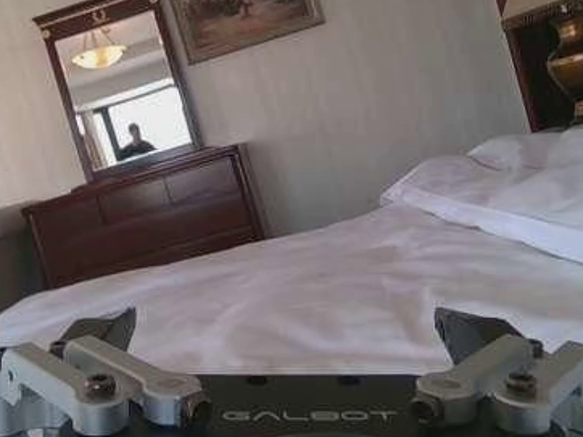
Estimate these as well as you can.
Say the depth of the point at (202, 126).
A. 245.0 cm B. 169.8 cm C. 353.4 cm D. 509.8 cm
C. 353.4 cm
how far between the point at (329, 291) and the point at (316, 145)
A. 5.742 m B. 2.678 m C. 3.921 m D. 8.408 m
B. 2.678 m
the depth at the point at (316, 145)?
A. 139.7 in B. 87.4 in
A. 139.7 in
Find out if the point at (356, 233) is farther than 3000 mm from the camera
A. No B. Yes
A. No
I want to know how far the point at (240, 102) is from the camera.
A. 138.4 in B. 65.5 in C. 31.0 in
A. 138.4 in
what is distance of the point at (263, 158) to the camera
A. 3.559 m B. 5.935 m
A. 3.559 m
